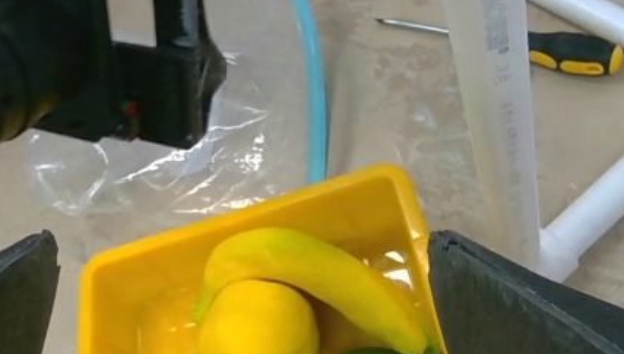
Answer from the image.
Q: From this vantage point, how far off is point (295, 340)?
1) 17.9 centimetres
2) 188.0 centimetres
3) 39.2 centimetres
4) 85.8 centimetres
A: 3)
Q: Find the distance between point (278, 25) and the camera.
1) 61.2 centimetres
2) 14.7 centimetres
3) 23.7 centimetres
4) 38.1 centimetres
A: 1)
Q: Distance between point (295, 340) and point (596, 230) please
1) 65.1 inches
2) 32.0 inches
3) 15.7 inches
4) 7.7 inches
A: 4)
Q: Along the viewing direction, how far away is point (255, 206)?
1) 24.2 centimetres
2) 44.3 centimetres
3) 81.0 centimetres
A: 2)
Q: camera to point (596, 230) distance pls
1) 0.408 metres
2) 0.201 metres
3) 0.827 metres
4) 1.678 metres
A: 1)
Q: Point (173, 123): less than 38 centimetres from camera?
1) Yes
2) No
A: 1)
